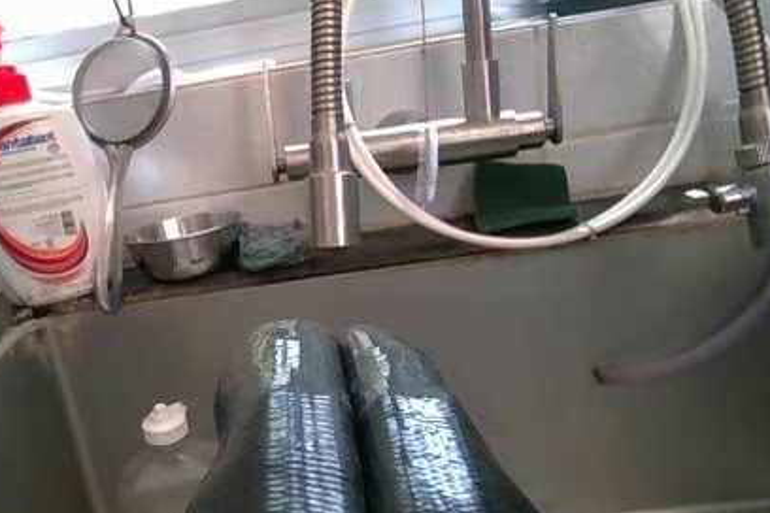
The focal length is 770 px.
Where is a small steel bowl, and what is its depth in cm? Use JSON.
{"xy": [174, 249], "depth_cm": 51.9}
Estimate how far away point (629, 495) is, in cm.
54.9
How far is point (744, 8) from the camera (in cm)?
35.6
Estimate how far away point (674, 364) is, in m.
0.51
